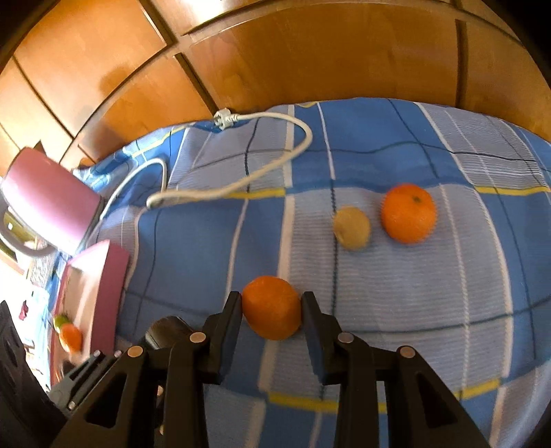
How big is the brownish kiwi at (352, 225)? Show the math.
Actual span: about 2.8 cm
Opposite edges: (352, 206), (352, 251)
Apparent span = 251 - 206 = 45 px
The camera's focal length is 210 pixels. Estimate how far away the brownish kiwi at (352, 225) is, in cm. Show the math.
Depth = focal length * actual span / apparent span = 210 * 2.8 / 45 = 13.1 cm
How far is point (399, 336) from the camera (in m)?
0.098
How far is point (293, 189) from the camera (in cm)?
17.0
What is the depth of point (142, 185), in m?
0.266
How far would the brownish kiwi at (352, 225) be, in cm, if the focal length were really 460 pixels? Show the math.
Depth = focal length * actual span / apparent span = 460 * 2.8 / 45 = 28.6 cm
